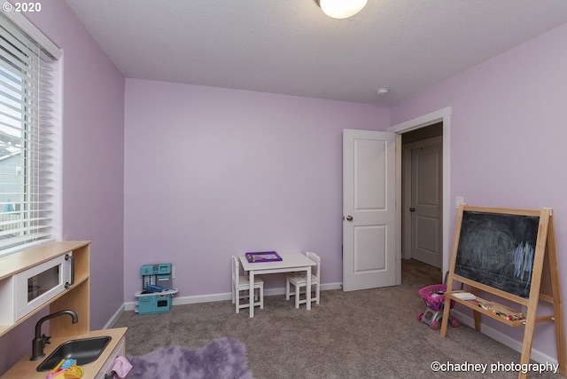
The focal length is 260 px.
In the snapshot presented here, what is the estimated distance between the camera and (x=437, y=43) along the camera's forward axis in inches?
81.2

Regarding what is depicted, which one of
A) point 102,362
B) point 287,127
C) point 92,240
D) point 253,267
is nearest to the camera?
point 102,362

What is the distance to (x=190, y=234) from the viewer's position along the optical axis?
2.92 metres

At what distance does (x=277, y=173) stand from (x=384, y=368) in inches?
83.9

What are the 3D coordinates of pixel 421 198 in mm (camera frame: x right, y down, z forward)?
(2465, 158, 4652)

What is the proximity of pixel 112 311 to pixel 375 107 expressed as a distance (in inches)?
151

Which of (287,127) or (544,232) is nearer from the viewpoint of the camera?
(544,232)

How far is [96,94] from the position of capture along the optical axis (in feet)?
6.93

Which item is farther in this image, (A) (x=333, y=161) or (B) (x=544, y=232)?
(A) (x=333, y=161)

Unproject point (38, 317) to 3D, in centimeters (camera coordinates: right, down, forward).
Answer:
(-133, 70, 142)

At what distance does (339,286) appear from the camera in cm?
337

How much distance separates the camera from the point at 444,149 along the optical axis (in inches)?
109

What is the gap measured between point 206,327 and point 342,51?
8.93 feet

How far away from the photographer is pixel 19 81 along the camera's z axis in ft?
4.64

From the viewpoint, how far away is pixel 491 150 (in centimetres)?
229

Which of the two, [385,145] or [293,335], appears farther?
[385,145]

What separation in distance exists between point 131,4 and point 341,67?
175 centimetres

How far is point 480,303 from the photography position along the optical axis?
204 centimetres

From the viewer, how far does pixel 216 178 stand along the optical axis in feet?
9.80

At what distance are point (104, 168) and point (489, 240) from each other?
10.8 ft

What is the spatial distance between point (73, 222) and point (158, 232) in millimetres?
1060

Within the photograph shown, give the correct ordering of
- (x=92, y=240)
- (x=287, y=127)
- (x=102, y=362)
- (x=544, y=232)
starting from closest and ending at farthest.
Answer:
(x=102, y=362) < (x=544, y=232) < (x=92, y=240) < (x=287, y=127)

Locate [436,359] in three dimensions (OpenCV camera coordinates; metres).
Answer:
(1.15, 1.27, 1.96)
